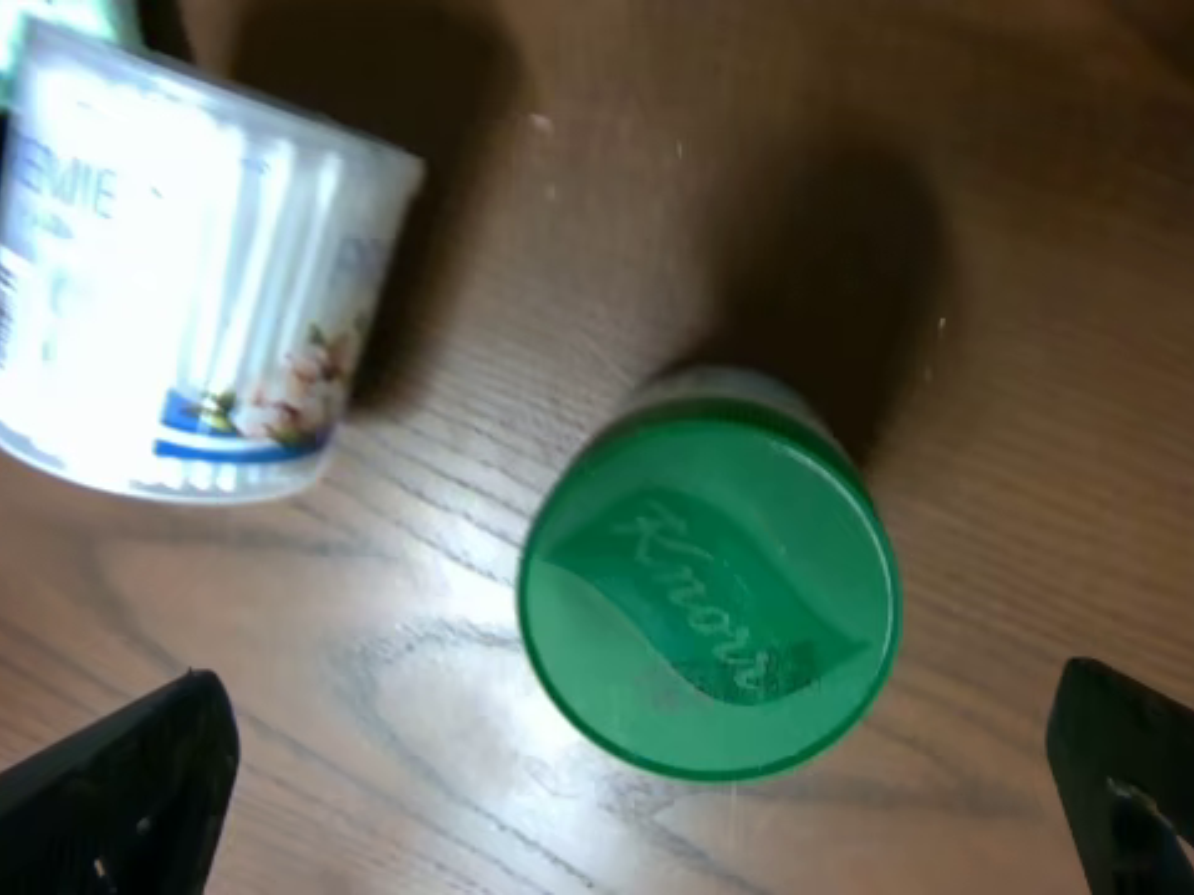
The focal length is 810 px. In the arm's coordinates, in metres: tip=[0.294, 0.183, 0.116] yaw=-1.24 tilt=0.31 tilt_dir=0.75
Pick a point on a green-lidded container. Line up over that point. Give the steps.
Green-lidded container: pixel (710, 573)
Where the gripper would land: (660, 613)
Error right in the picture ≈ 0.008 m
Error up in the picture ≈ 0.007 m
Picture right, in the arm's axes = (cos(yaw), sin(yaw)) = (cos(-1.24), sin(-1.24)) = (0.325, -0.946)
Picture up, in the arm's axes = (-sin(yaw), cos(yaw)) = (0.946, 0.325)
Move = error right · picture right + error up · picture up = 0.008 · (0.325, -0.946) + 0.007 · (0.946, 0.325) = (0.009, -0.005) m
Target = tip + move = (0.294, 0.183) + (0.009, -0.005) = (0.303, 0.178) m
Length of the move = √(0.009² + (-0.005)²) = 0.010 m
Lined up before the move (within 0.02 m)? 0.010 < 0.02, so yes
